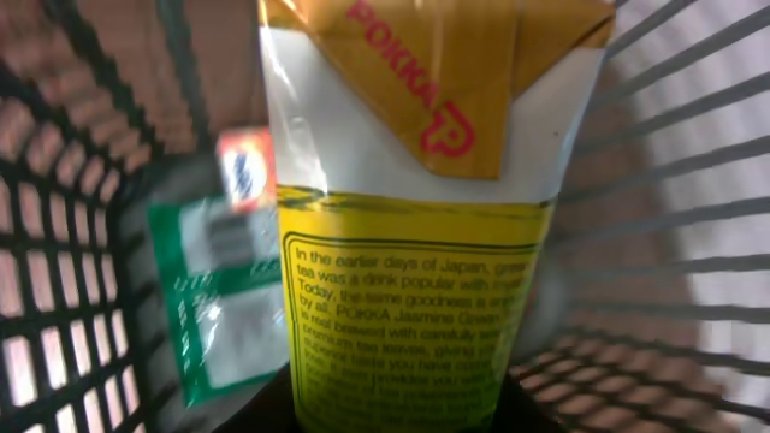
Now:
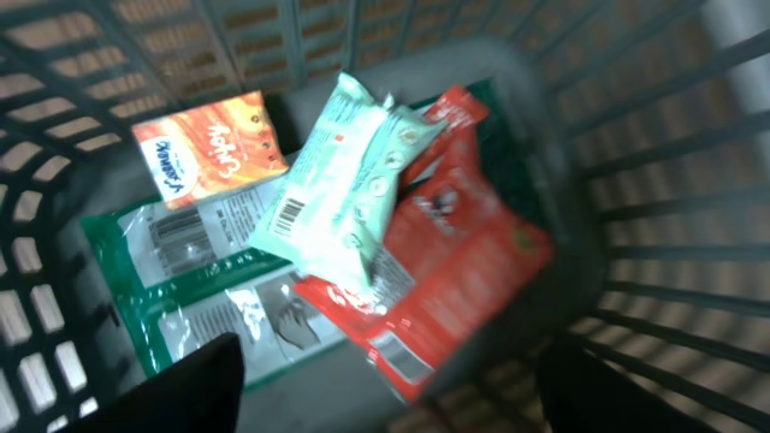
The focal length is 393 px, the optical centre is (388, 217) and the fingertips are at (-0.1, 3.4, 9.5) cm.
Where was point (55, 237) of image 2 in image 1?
[119, 218]
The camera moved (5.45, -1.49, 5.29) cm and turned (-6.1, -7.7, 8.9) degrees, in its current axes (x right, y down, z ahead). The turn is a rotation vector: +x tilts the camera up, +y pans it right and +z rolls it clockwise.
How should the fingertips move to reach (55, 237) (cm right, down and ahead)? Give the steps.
In image 1: (119, 218)
Lens distortion: small
Without the rotation = (119, 218) rotated by (6.1, 7.7, -8.9) degrees = (190, 212)
Parallax in x = 190 - 55 = 135 px
Pixels from centre = 190 - 388 = -198 px
Depth = (focal length · move right - pixels from centre · move ahead) / parallax = (393 · 5.45 - (-198) · 5.29) / 135 = (2141.85 - (-1047.42)) / 135 = 3189.27 / 135 = 23.6 cm
Right of the camera ≈ -20.3 cm
Down from the camera ≈ 1.2 cm
Offset = (right, down, depth) - fingertips = (-20.3, 1.2, 23.6) - (-0.1, 3.4, 9.5) = (-20.2, -2.2, 14.1) cm
Between the fingers? no
